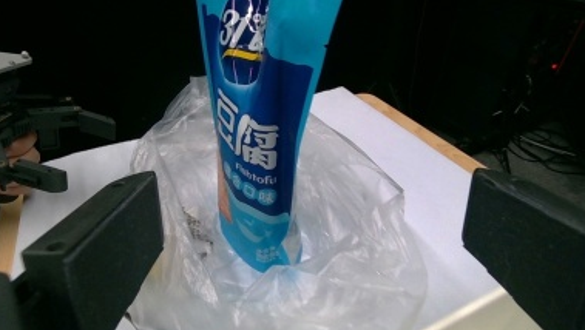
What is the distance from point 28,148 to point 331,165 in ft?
0.988

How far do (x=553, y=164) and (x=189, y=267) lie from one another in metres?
1.818

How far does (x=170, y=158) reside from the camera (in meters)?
0.392

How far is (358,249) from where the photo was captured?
25.3 centimetres

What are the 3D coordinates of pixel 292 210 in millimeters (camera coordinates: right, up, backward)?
(0, -36, -271)

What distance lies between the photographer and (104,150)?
45.6 centimetres

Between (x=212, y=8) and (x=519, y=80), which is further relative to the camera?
(x=519, y=80)

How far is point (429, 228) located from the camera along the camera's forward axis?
1.181ft

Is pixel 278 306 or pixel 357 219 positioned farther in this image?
pixel 357 219

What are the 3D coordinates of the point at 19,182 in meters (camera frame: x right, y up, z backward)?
(-0.235, -0.015, -0.280)

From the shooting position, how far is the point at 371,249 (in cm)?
25.5

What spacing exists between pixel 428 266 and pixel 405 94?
4.288 ft

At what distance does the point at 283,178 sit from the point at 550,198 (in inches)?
6.94

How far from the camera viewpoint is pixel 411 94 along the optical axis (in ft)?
4.951

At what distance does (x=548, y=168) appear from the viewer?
151.6 cm

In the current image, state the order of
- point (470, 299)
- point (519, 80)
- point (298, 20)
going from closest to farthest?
point (298, 20) < point (470, 299) < point (519, 80)

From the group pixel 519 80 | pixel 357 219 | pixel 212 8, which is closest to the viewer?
pixel 212 8

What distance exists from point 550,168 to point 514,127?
0.240 metres

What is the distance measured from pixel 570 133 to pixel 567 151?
86 millimetres

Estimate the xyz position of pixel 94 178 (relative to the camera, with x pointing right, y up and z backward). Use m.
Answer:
(-0.247, -0.016, -0.412)

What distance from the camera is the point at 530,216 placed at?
7.3 centimetres

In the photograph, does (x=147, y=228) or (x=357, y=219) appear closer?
(x=147, y=228)

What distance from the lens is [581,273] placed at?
0.209 ft
